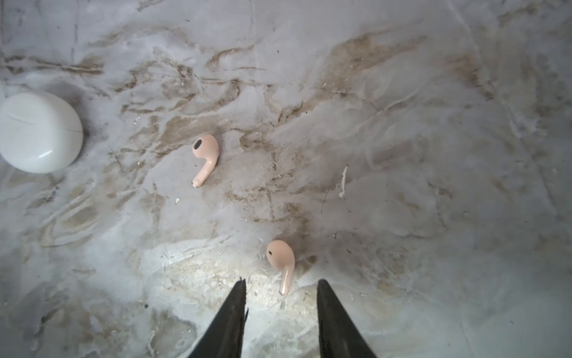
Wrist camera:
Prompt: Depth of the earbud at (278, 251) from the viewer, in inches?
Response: 5.1 inches

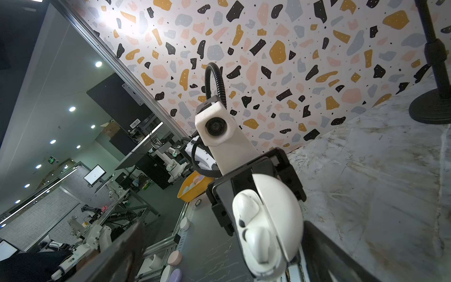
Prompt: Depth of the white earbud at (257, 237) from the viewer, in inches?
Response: 3.3 inches

